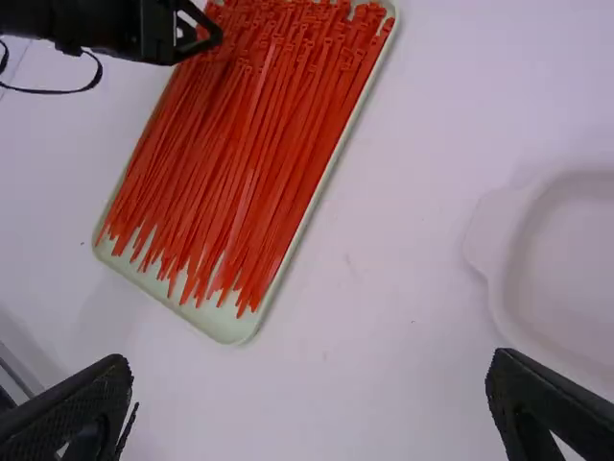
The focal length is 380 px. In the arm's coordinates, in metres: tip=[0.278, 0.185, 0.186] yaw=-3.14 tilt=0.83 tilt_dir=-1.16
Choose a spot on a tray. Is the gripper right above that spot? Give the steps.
Tray: at (225, 327)
Where the gripper would land: (425, 356)
Error right in the picture ≈ -0.184 m
Error up in the picture ≈ 0.025 m
Picture right, in the arm's axes = (cos(yaw), sin(yaw)) = (cos(-3.14), sin(-3.14)) = (-1.000, -0.002)
Picture up, in the arm's axes = (-sin(yaw), cos(yaw)) = (0.002, -1.000)
Move = error right × picture right + error up × picture up = -0.184 × (-1.000, -0.002) + 0.025 × (0.002, -1.000) = (0.184, -0.025) m
New position = tip + move = (0.278, 0.185) + (0.184, -0.025) = (0.462, 0.160) m
Distance to move = √(0.184² + (-0.025)²) = 0.186 m
Lined up (within 0.02 m)? 0.186 ≥ 0.02, so no
